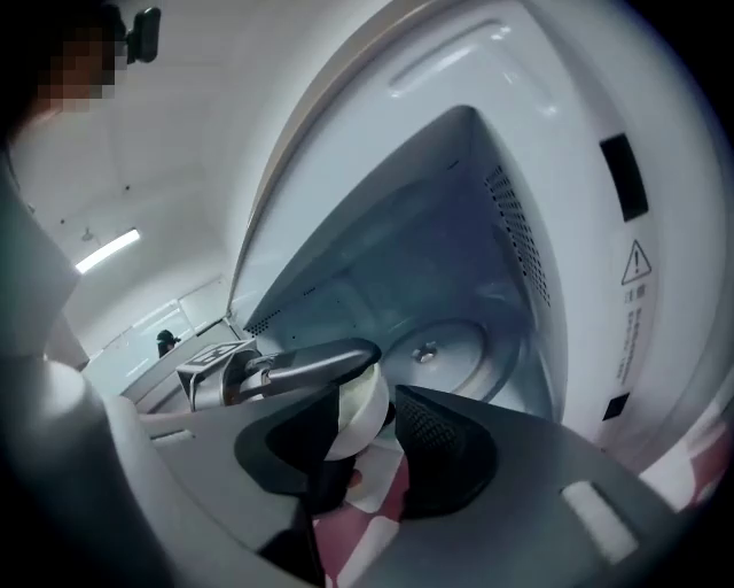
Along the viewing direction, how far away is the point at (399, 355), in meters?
0.269 meters
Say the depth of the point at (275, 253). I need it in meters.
0.087 meters
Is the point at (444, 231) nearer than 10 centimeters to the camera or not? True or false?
false
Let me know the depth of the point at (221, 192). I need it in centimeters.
173.8 centimeters
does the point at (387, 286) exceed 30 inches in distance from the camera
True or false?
false
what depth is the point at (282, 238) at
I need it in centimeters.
7.8 centimeters
